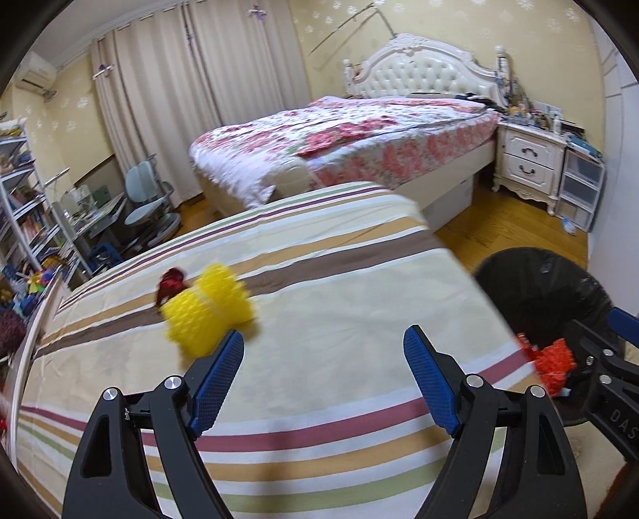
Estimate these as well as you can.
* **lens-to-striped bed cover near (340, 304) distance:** 19.0 cm
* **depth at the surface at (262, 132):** 115.2 cm
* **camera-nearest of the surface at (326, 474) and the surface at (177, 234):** the surface at (326, 474)
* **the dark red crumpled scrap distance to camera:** 22.4 cm
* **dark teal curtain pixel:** no dark teal curtain in this image
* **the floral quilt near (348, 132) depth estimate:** 68.5 cm
